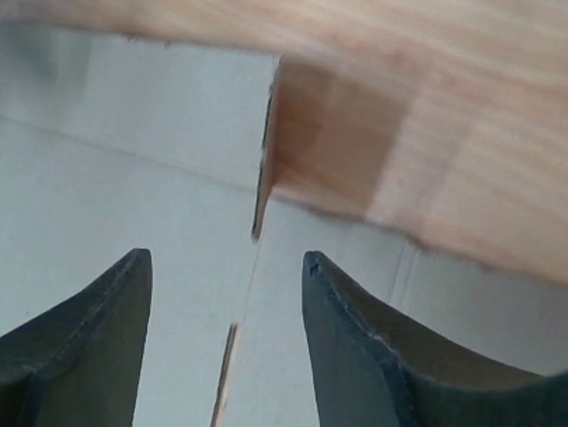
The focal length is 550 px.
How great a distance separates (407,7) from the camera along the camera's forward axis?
0.210m

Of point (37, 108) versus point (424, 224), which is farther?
point (37, 108)

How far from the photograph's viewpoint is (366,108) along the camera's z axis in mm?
219

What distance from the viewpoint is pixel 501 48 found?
196 millimetres

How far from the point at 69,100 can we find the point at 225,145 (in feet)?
0.360

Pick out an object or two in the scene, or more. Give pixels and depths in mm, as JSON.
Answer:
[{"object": "cardboard", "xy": [68, 180], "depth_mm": 297}]

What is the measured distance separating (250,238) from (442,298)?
84 millimetres

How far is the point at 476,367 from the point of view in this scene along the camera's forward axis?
0.078 metres

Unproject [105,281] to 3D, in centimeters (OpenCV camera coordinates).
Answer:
(-3.9, 1.5, 11.8)

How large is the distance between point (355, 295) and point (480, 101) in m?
0.118

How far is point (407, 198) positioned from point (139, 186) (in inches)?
5.30

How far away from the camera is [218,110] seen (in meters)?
0.250

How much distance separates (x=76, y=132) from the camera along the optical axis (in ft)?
0.963

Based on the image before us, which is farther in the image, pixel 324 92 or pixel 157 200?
pixel 157 200

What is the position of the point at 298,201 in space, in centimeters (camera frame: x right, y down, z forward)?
(0.6, -0.5, 23.3)

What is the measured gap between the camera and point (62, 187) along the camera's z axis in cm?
29.9

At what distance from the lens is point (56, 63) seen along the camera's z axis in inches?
11.82

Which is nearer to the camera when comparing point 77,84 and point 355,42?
point 355,42
